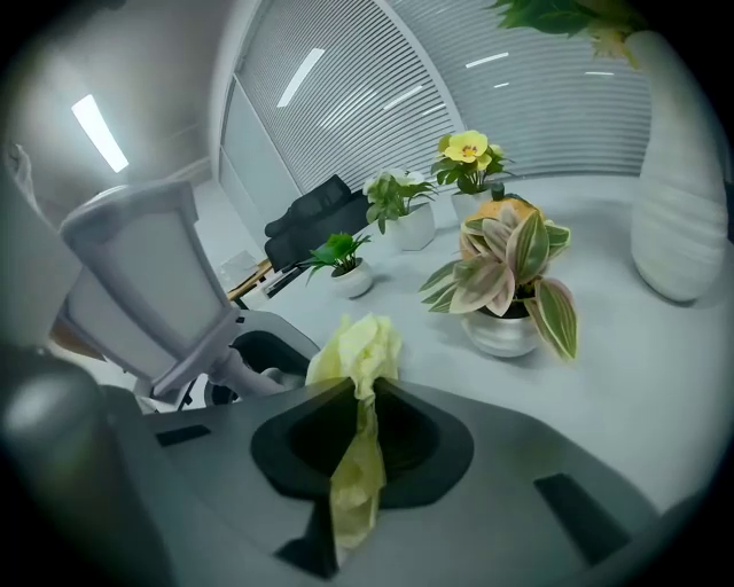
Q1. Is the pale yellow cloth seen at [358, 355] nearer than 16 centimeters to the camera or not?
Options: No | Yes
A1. Yes

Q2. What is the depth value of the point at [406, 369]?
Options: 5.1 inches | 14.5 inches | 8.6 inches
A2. 5.1 inches

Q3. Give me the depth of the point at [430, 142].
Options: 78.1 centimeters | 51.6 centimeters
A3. 51.6 centimeters

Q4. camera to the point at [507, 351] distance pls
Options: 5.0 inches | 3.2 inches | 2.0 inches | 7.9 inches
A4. 3.2 inches

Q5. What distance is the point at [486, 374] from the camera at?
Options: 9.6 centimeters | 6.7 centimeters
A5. 9.6 centimeters

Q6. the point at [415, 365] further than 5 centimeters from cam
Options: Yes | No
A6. Yes

